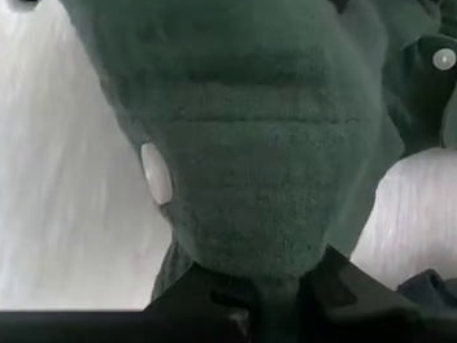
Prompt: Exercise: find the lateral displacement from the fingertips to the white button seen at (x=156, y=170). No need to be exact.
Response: left: 2 cm

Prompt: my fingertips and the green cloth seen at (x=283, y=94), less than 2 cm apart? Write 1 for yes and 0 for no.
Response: 0

